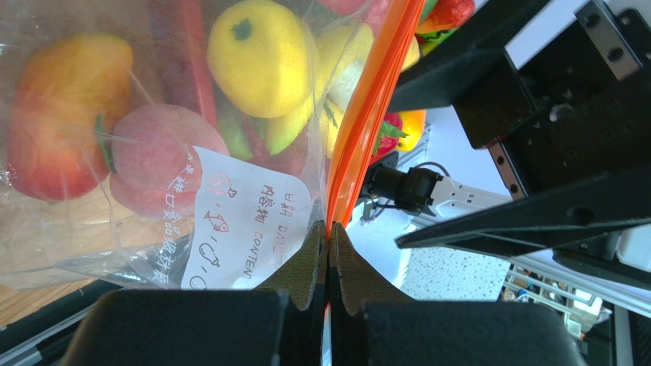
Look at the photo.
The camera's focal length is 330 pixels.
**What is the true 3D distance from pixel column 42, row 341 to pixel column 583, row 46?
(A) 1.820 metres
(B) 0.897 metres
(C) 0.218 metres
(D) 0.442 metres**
(D)

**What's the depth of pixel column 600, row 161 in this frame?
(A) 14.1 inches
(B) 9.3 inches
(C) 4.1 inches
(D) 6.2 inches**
(D)

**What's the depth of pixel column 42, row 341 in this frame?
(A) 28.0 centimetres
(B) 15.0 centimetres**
(A)

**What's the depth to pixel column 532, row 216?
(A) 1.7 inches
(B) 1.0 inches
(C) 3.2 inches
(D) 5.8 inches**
(D)

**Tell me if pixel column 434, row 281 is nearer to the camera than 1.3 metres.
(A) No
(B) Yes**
(A)

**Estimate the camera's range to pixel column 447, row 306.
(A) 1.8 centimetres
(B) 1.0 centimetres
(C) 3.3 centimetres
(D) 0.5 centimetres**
(C)

